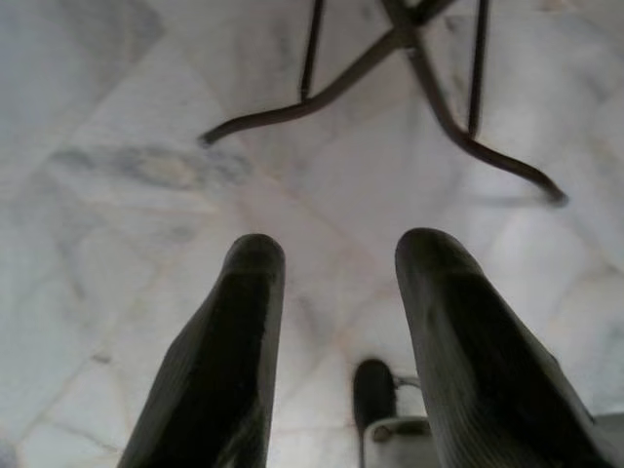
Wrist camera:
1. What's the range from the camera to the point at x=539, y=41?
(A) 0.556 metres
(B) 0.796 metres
(B) 0.796 metres
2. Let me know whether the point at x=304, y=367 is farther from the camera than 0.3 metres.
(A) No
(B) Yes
(B) Yes
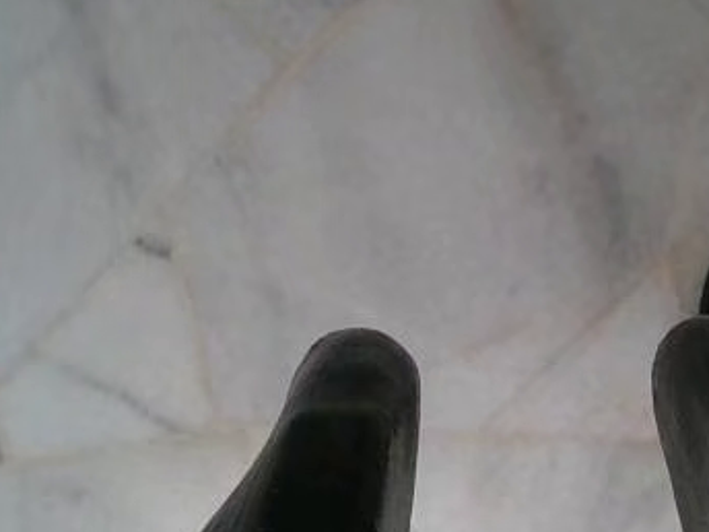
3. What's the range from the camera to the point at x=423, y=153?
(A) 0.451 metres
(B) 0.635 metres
(B) 0.635 metres
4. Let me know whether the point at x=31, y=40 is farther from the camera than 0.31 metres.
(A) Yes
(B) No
(A) Yes
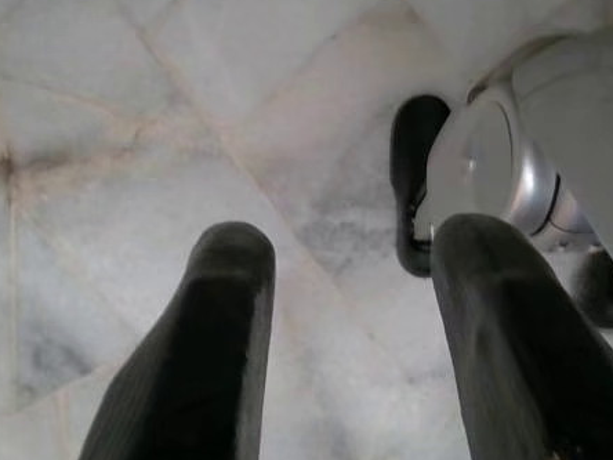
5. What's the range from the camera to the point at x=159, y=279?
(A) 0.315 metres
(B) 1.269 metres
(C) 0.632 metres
(C) 0.632 metres
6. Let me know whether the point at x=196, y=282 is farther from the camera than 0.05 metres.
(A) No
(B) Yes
(B) Yes
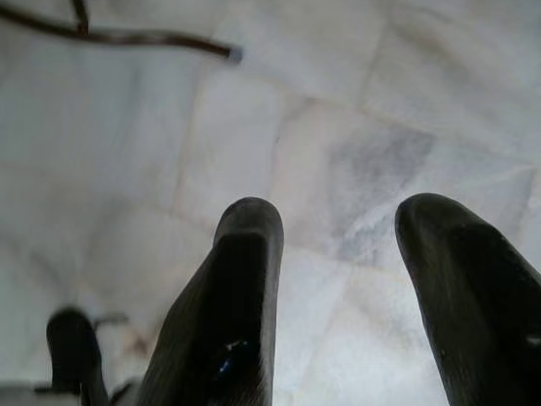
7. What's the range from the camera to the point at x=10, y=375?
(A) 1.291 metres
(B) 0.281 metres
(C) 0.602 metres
(C) 0.602 metres
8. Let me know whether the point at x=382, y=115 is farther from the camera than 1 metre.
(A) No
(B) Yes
(A) No
